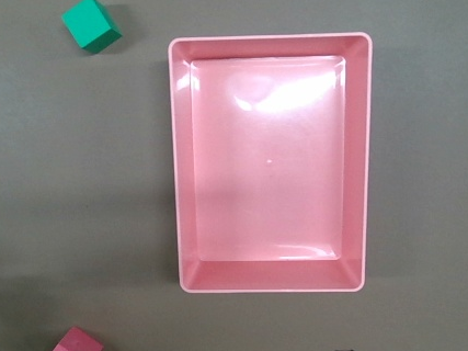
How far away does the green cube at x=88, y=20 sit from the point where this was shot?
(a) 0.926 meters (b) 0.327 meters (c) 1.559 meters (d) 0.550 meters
d
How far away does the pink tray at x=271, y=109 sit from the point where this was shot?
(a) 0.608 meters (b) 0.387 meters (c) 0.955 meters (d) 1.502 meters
a
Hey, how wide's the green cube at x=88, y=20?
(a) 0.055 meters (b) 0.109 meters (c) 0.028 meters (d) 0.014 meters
a
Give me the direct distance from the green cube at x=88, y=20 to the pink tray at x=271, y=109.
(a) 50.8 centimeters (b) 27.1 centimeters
b
